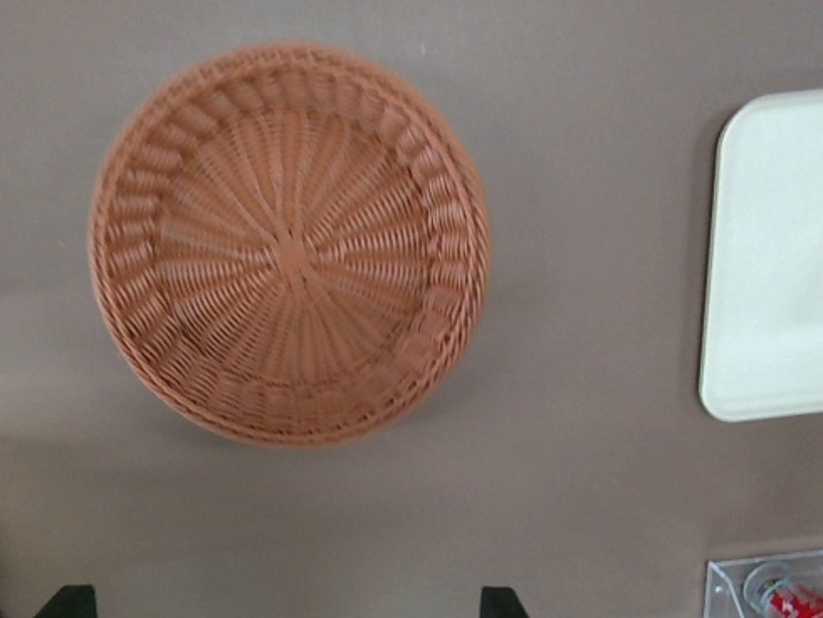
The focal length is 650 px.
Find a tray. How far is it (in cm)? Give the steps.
Pixel: (791, 254)
Edge pixels: (786, 94), (786, 415)
Span in pixels = 415 - 94 = 321 px
True span: about 26.9 cm
Distance = focal length * true span / span in pixels = 650 * 26.9 / 321 = 54.5 cm
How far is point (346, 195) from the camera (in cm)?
50.5
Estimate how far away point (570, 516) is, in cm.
61.6
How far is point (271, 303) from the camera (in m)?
0.531
